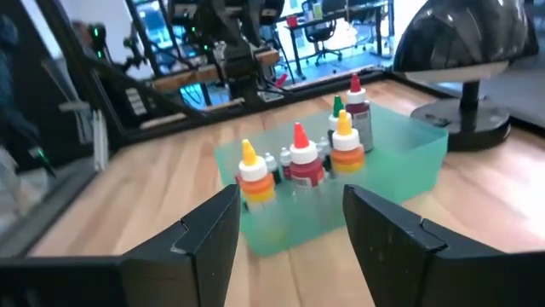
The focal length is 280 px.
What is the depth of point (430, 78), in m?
0.298
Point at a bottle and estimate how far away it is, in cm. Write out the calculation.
Pixel: (358, 107)
Opposite edges: (351, 87), (372, 148)
Span in pixels = sqrt((372 - 351)^2 + (148 - 87)^2) = 65 px
Actual span ≈ 10.0 cm
Depth = focal length * actual span / span in pixels = 280 * 10.0 / 65 = 43.1 cm
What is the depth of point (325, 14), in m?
3.775
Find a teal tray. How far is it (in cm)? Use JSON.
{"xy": [398, 174], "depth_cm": 29.2}
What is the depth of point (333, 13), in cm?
377.9
